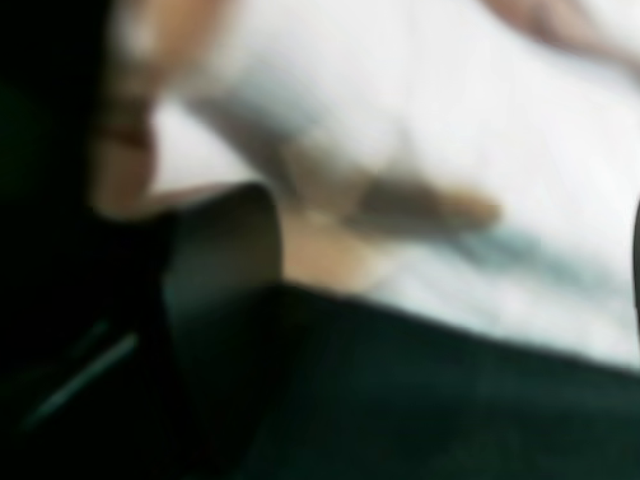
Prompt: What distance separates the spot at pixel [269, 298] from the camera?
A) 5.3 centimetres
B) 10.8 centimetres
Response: B)

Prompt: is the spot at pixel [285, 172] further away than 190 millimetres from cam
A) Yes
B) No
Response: B)

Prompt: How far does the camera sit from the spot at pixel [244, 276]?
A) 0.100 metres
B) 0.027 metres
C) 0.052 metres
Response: A)

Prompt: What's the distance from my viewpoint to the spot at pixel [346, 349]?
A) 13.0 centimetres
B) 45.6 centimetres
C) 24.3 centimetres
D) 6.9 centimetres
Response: A)

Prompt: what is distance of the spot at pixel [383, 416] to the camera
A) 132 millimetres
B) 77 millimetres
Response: A)

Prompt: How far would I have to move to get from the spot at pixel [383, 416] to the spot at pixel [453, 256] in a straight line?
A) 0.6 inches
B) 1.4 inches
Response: B)

